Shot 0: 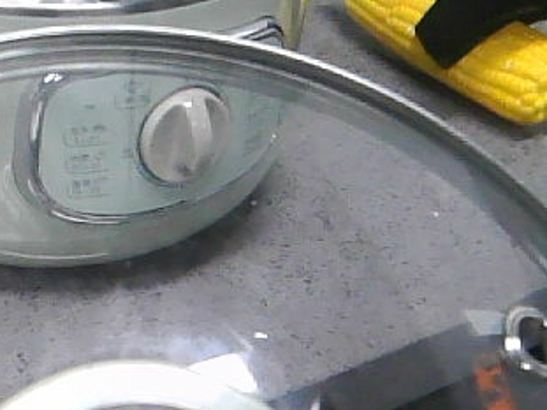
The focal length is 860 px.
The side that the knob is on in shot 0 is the left.
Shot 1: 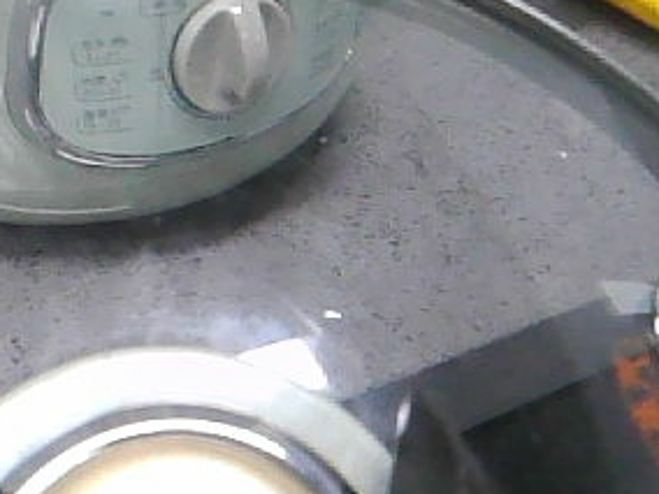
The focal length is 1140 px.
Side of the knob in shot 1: left.
